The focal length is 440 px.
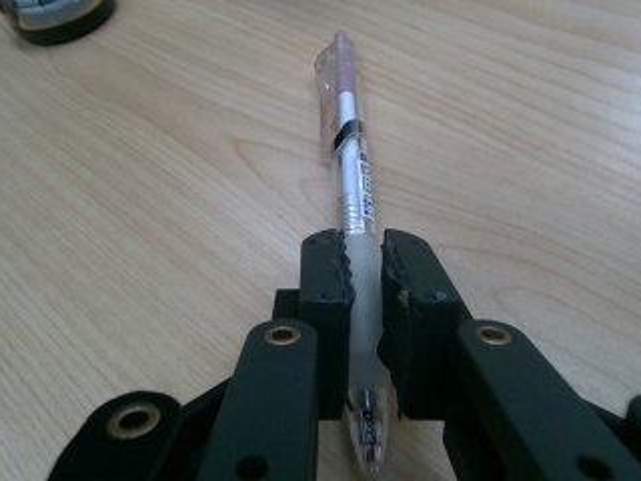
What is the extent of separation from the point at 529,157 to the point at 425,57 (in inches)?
2.32

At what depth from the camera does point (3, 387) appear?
0.376ft

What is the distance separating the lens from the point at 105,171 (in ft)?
0.500

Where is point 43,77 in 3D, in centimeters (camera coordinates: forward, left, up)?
(18.8, 11.9, 7.0)

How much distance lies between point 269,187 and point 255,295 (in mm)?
38

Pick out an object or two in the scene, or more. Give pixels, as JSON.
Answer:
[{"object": "clear pen", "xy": [349, 169]}]

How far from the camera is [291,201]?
0.135m

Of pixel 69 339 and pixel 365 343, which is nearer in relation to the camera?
pixel 365 343

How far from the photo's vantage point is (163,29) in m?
0.196

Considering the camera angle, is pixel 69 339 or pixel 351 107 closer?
pixel 69 339

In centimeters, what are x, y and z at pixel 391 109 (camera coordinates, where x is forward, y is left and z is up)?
(15.1, -2.5, 4.6)

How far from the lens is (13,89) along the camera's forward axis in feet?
0.609

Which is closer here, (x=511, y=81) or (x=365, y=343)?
(x=365, y=343)

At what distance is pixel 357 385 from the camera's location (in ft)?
0.274

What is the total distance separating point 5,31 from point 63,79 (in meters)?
0.062

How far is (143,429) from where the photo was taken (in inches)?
2.11

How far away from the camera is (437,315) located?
0.234 ft

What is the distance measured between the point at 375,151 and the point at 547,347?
76 mm
